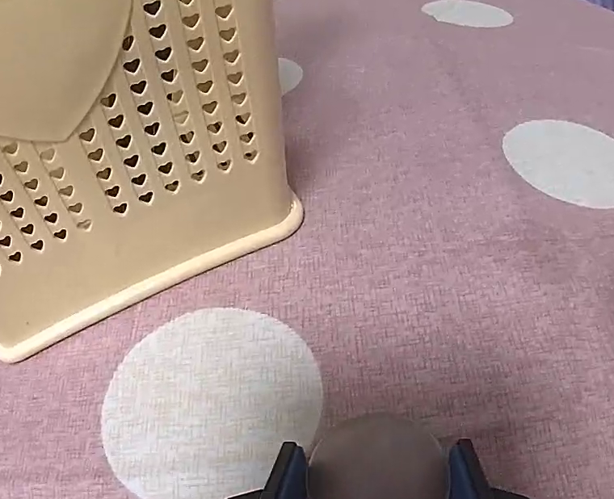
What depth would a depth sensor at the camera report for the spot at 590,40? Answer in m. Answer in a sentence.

That's 0.303 meters.

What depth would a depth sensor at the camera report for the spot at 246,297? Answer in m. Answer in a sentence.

That's 0.166 meters.

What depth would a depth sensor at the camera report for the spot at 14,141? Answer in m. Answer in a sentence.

That's 0.116 meters.

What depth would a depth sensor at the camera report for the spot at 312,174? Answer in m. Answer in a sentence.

That's 0.208 meters.

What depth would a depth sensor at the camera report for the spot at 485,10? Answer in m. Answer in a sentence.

That's 0.346 meters.

